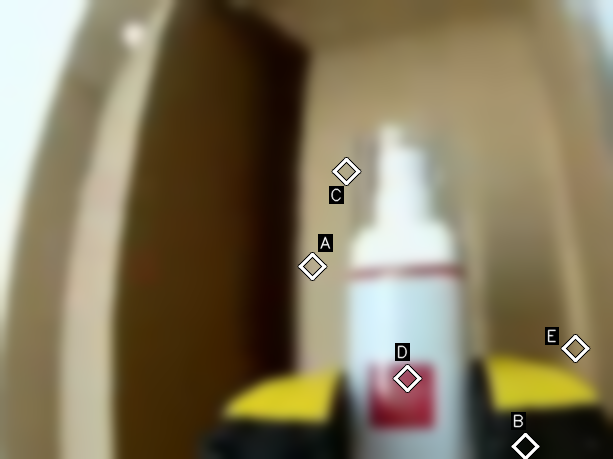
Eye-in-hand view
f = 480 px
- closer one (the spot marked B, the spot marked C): The spot marked B
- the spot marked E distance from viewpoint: 16.4 centimeters
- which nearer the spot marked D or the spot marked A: The spot marked D
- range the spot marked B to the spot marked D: 3.5 centimeters
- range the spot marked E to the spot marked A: 12.1 centimeters
